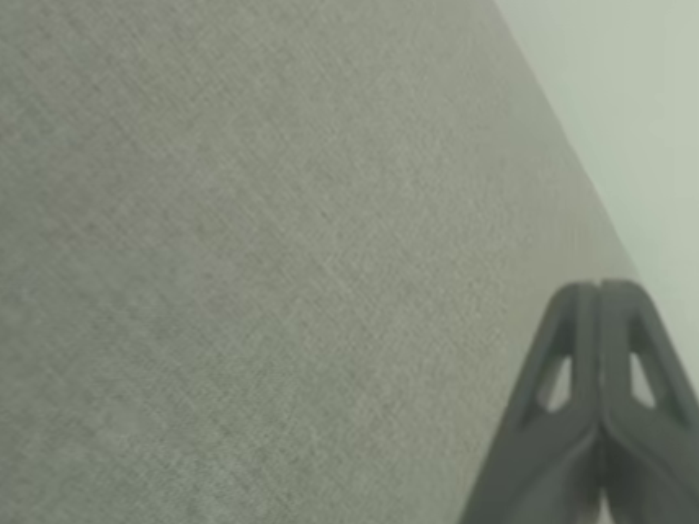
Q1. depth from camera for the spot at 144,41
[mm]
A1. Roughly 223 millimetres.

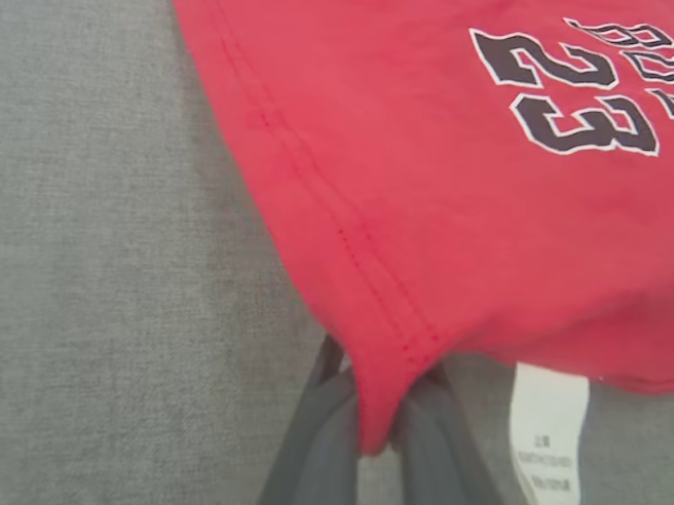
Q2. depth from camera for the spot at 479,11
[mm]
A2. Roughly 261 millimetres.

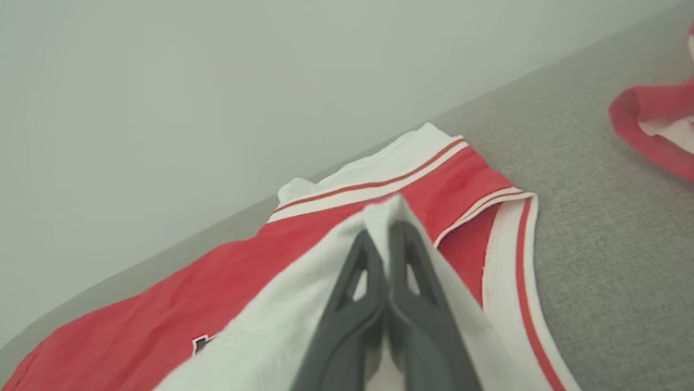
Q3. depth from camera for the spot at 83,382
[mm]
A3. Roughly 315 millimetres.

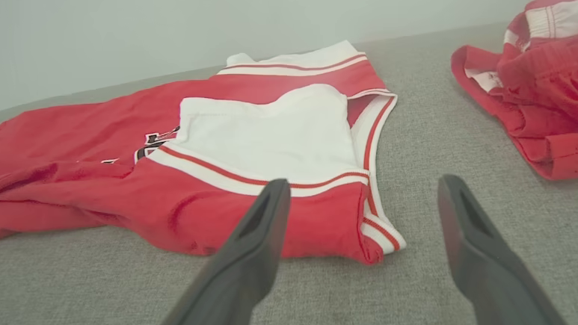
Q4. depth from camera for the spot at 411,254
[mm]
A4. Roughly 182 millimetres.

